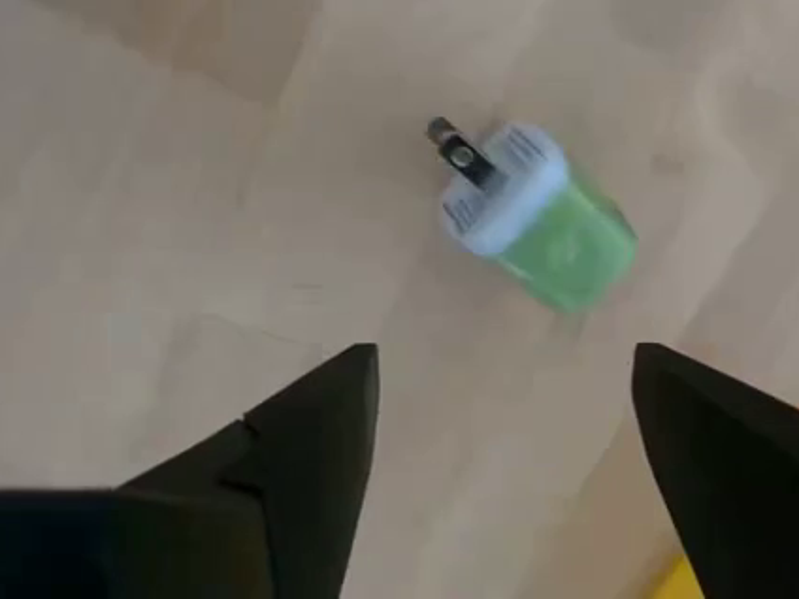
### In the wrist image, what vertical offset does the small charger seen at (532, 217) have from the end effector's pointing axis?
Nudge it 2.0cm up.

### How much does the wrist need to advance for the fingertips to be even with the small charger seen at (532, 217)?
The small charger seen at (532, 217) is 2.8cm ahead.

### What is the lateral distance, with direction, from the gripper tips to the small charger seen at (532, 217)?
Estimate: 0.8cm to the right.

